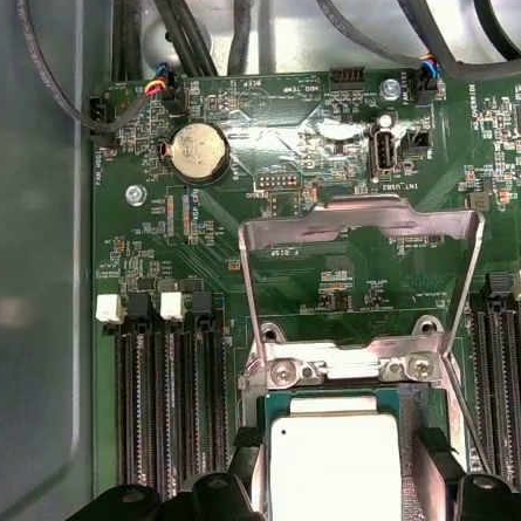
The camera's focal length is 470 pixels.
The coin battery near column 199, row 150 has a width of 23 mm.
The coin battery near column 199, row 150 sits 163 mm from the camera.
